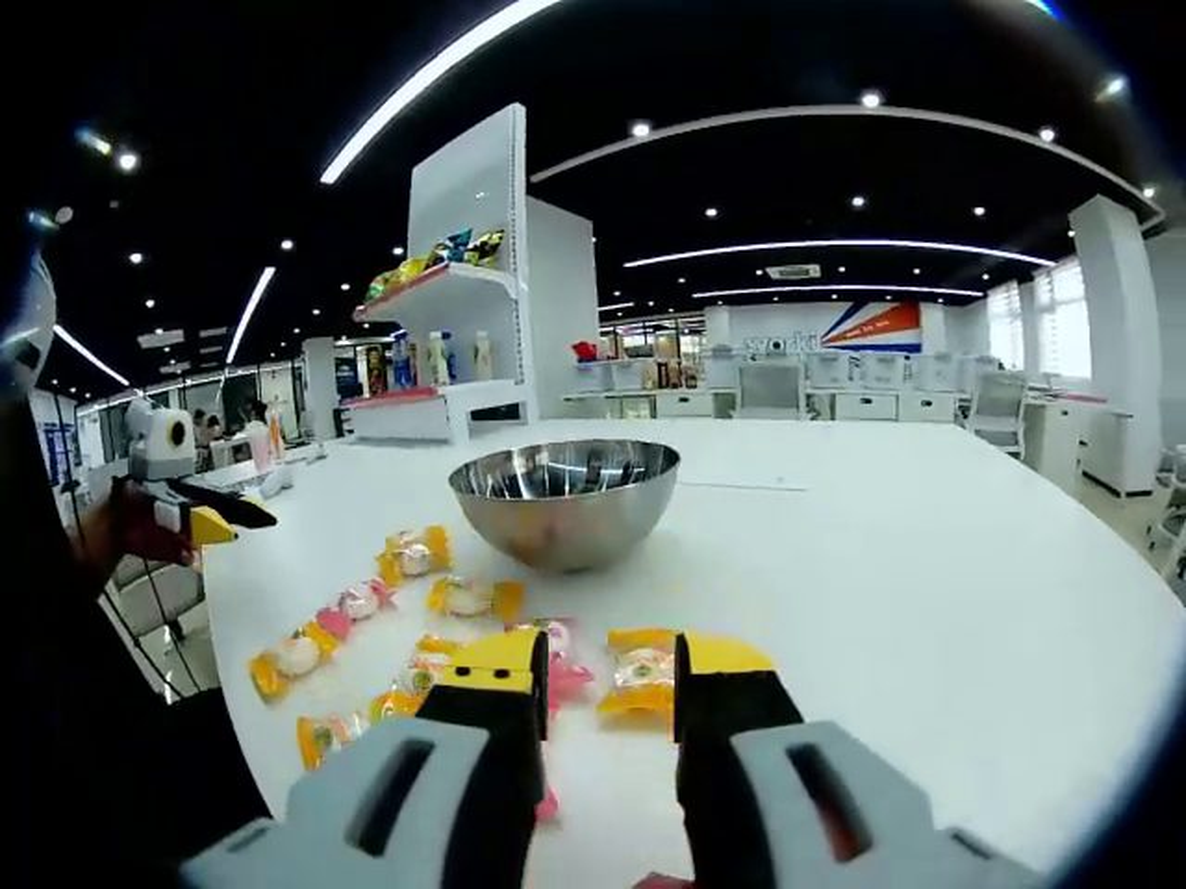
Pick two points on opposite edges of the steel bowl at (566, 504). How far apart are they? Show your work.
Real size: about 15.3 cm
Opposite edges: (465, 515), (670, 498)
Apparent size = sqrt((670 - 465)^2 + (515 - 498)^2) = 206 px
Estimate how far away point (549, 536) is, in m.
0.26
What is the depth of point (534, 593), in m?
0.29
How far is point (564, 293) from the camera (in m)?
3.26
